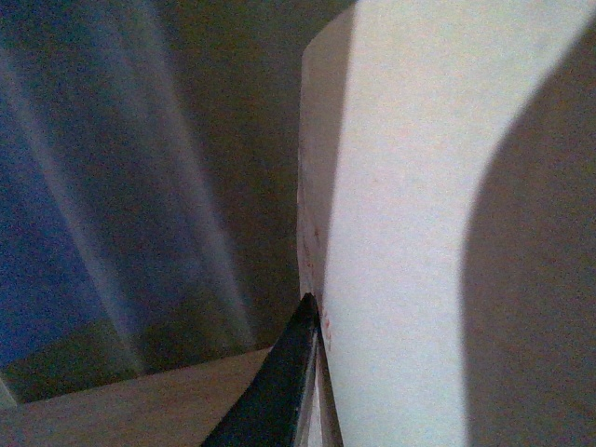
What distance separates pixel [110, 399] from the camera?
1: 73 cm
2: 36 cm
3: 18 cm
2
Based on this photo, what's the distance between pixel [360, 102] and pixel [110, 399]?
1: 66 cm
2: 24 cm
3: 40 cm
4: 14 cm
3
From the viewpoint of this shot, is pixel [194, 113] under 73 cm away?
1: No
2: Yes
2
